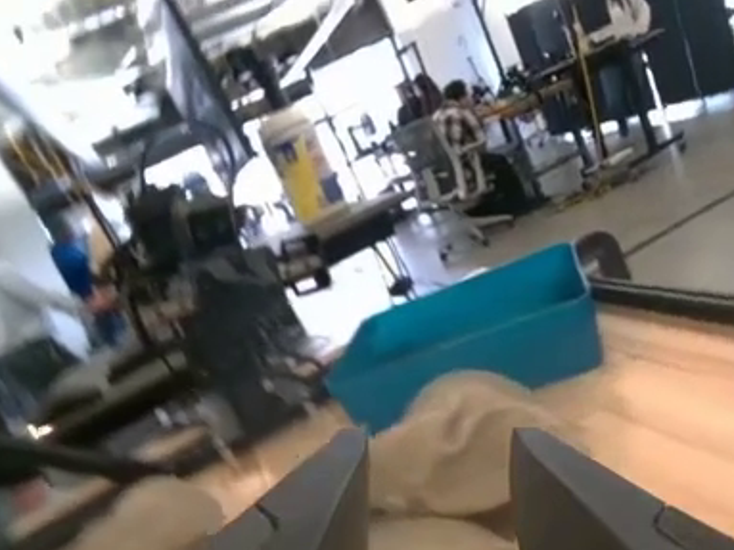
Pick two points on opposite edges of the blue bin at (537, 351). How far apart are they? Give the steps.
Physical size: about 24.3 cm
Edges: (330, 388), (592, 301)
Size in the image = sqrt((592 - 330)^2 + (388 - 301)^2) = 276 px
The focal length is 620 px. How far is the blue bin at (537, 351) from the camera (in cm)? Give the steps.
Distance from the camera = focal length * physical size / size in the image = 620 * 24.3 / 276 = 54.6 cm
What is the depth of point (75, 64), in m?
4.388
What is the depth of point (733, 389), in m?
0.420
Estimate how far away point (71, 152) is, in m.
4.479
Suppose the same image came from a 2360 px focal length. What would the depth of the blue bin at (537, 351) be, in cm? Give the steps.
Distance from the camera = focal length * physical size / size in the image = 2360 * 24.3 / 276 = 207.8 cm
